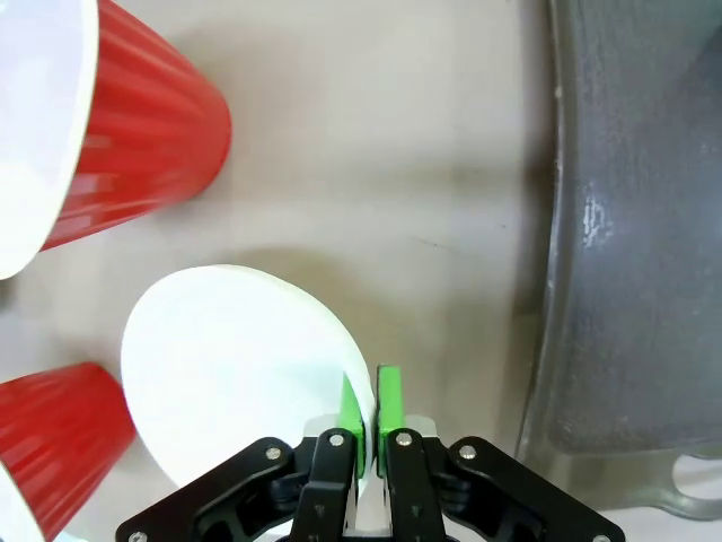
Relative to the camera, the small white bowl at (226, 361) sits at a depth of 16 cm.
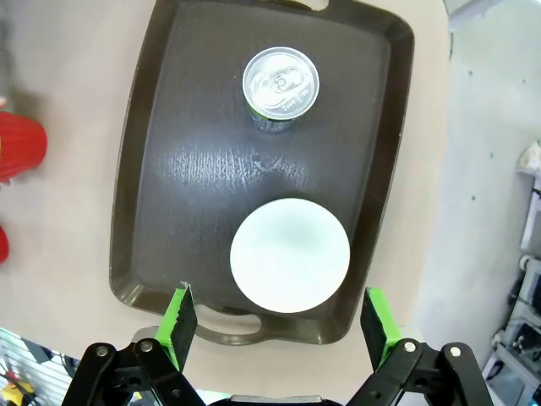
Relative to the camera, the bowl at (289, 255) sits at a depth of 28 cm.
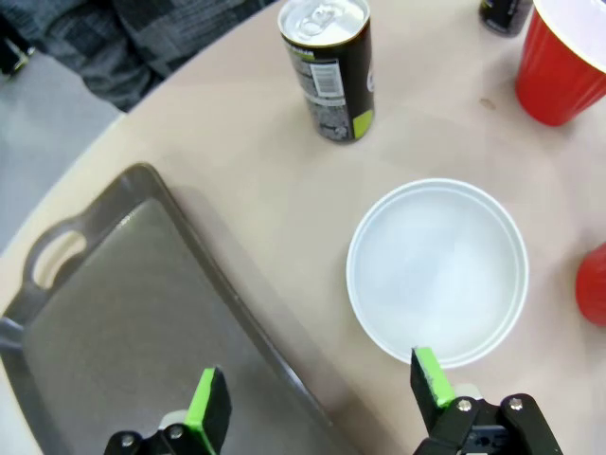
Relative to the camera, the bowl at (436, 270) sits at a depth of 22 cm.
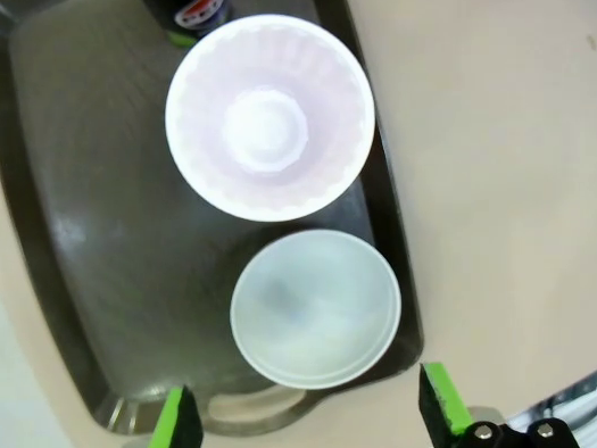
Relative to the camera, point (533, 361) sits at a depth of 35 cm.
